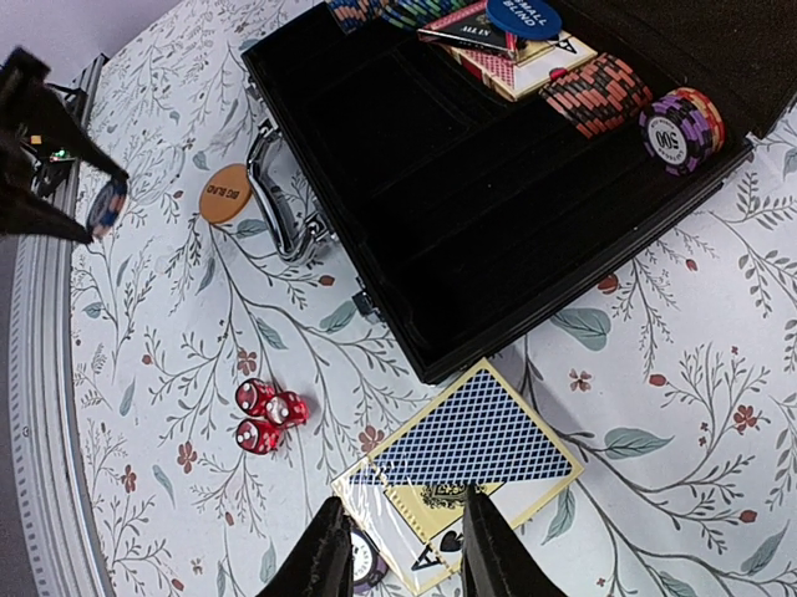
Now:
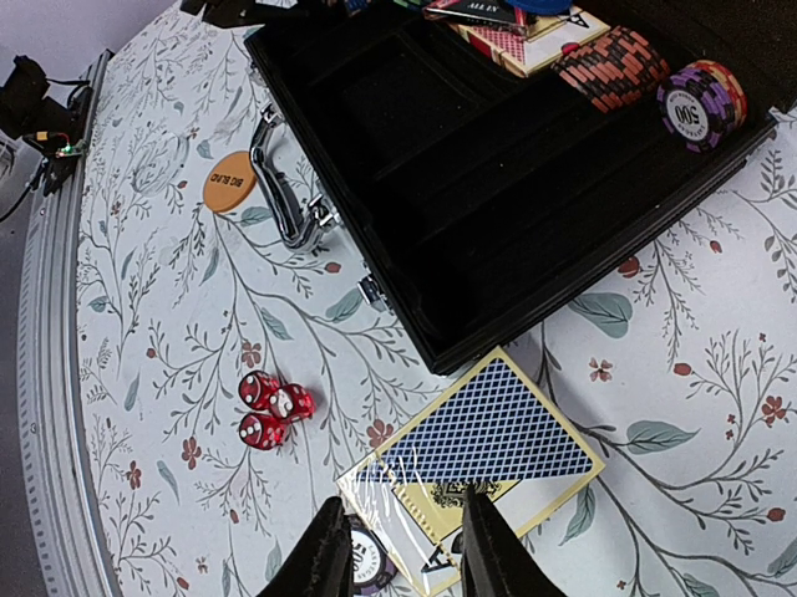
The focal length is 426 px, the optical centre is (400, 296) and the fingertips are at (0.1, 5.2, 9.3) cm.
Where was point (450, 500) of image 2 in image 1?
[438, 501]
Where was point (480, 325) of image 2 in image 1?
[468, 337]
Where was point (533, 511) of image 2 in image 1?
[516, 512]
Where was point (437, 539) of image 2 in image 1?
[427, 538]
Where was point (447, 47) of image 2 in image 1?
[440, 69]
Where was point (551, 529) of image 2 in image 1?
[533, 529]
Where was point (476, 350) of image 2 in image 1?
[464, 360]
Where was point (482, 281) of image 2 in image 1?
[470, 296]
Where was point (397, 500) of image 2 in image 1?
[389, 502]
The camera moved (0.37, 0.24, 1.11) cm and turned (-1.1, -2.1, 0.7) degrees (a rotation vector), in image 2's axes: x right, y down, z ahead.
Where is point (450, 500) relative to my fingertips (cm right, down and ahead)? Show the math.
Same point in image 1: (438, 501)
Lens distortion: too large to triangulate
Depth by eye ≈ 15.1 cm
Right of the camera ≈ 1.9 cm
Down from the camera ≈ 7.9 cm
Offset = (right, down, depth) − fingertips = (1.9, 7.9, 15.1) − (0.1, 5.2, 9.3) = (1.8, 2.7, 5.8) cm
Would closing now pinch that exact spot? no
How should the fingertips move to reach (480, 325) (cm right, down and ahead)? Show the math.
Same point in image 1: (468, 337)
Lens distortion: small
With the camera's turn undone = (468, 337) rotated by (1.1, 2.1, -0.7) degrees = (484, 328)
Disparity in x = 484 − 480 = 4 px, too small to triangulate
Depth by eye ≈ 15.8 cm
Right of the camera = (x − centre x) × depth ÷ focal length = (480 − 400) × 15.8 ÷ 426 = 3.0 cm
Down from the camera = (y − centre y) × depth ÷ focal length = (325 − 296) × 15.8 ÷ 426 = 1.1 cm
Offset = (right, down, depth) − fingertips = (3.0, 1.1, 15.8) − (0.1, 5.2, 9.3) = (2.9, -4.1, 6.5) cm
Would closing now pinch that exact spot? no
